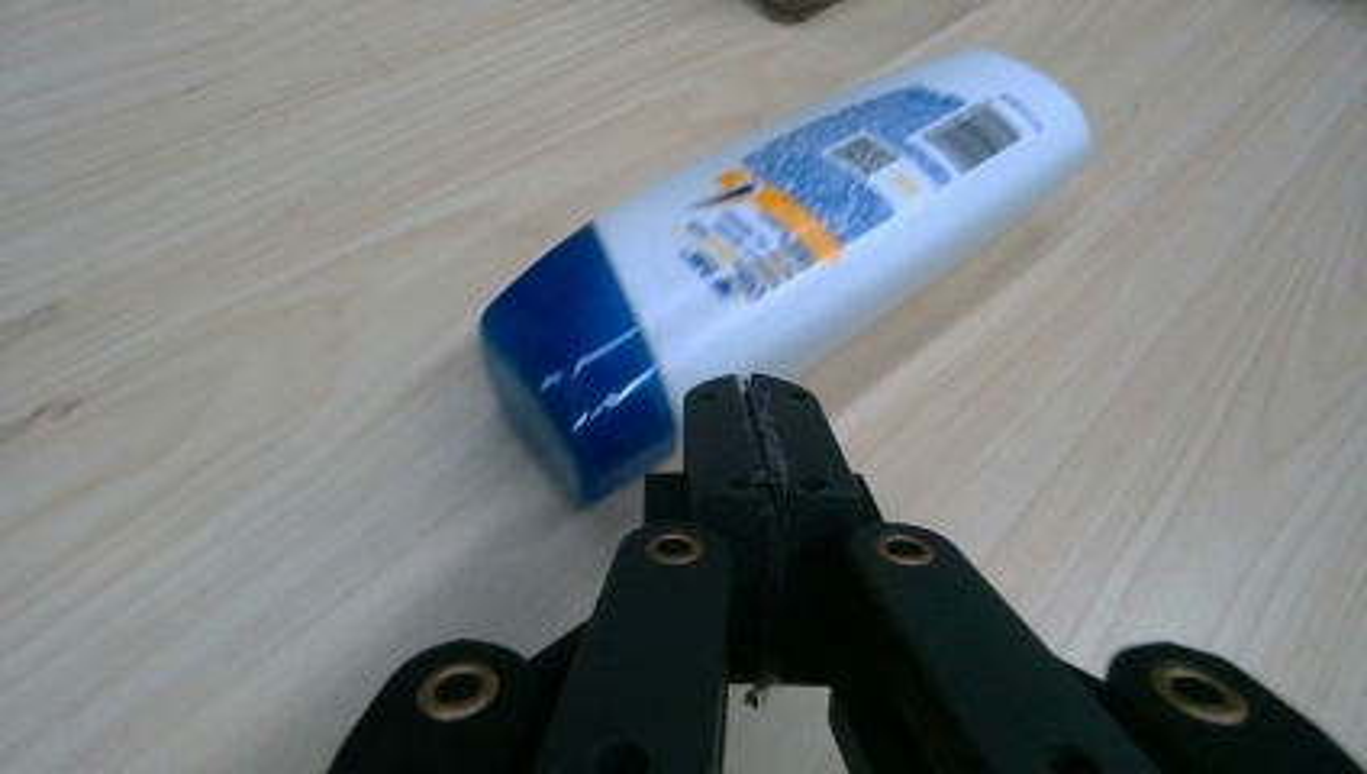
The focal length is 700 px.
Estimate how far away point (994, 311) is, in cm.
19.3
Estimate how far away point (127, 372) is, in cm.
15.5
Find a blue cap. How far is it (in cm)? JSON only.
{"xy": [565, 353], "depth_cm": 12.8}
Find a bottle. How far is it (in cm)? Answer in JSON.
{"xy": [762, 253], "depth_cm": 13.9}
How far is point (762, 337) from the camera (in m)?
0.137
